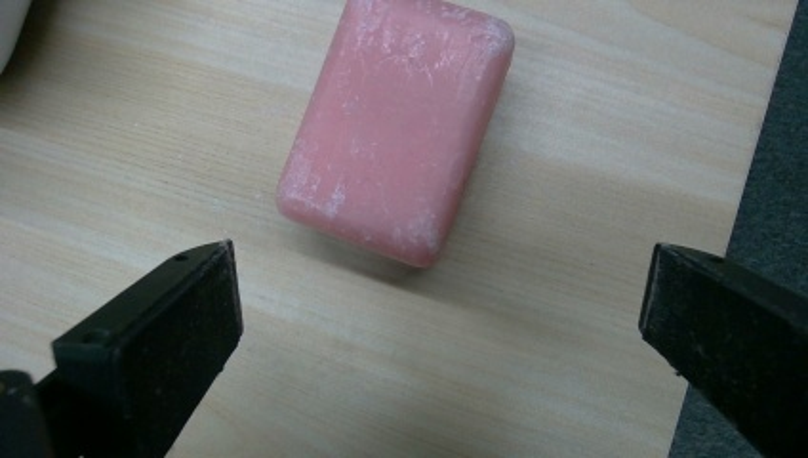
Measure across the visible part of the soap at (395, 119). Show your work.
Real size ~ 5.1 cm
Edge pixels: (315, 89), (477, 150)
Size in the image = sqrt((477 - 315)**2 + (150 - 89)**2) = 173 px
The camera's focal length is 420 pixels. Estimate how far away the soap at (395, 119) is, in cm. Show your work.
Distance from the camera = focal length * real size / size in the image = 420 * 5.1 / 173 = 12.4 cm
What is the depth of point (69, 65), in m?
0.166
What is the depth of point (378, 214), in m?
0.118
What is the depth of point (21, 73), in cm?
16.8
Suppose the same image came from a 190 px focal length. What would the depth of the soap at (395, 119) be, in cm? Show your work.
Distance from the camera = focal length * real size / size in the image = 190 * 5.1 / 173 = 5.6 cm
